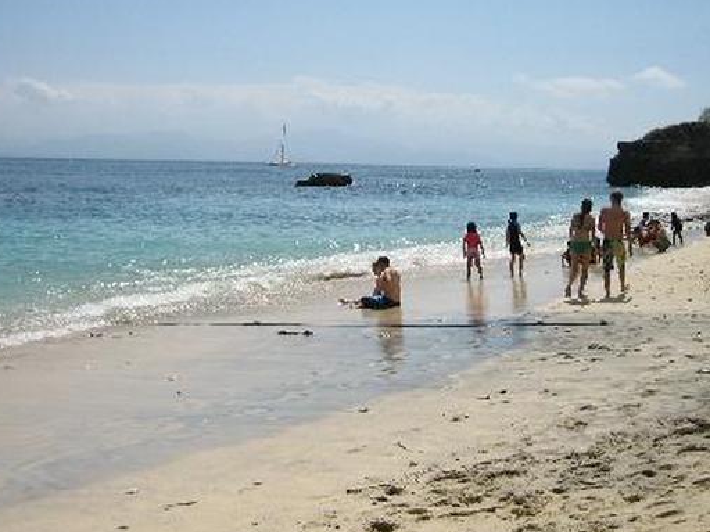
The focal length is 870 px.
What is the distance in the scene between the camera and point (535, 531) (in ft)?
15.4

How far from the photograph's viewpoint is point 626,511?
481 centimetres

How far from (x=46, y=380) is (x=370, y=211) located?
57211mm

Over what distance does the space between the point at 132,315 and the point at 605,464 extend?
12.3 meters

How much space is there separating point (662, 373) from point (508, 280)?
44.4 feet

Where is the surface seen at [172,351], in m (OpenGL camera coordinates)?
(-2.56, -1.20, -12.46)

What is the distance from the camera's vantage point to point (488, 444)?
6.76 metres

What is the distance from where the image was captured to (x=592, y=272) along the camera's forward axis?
23503mm

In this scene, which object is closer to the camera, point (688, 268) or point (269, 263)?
point (688, 268)

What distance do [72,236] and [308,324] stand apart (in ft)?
86.2

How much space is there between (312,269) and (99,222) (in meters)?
25.8

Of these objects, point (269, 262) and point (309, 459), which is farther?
point (269, 262)

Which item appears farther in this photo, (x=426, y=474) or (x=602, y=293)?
(x=602, y=293)

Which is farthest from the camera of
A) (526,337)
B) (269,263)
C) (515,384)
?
(269,263)

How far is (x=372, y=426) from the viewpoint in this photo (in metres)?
7.77

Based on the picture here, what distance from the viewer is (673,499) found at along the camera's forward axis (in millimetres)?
4897

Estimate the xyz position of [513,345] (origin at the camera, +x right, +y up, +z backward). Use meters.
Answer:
(2.14, -1.07, -11.63)

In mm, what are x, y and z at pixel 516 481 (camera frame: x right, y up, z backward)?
(1052, -1399, -5659)

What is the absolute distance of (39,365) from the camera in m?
11.7

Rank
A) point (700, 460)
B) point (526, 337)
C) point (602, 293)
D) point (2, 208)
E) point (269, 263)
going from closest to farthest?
point (700, 460) < point (526, 337) < point (602, 293) < point (269, 263) < point (2, 208)

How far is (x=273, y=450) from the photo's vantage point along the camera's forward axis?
7200mm

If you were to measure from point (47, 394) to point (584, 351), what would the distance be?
6227 millimetres

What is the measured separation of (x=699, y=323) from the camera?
467 inches
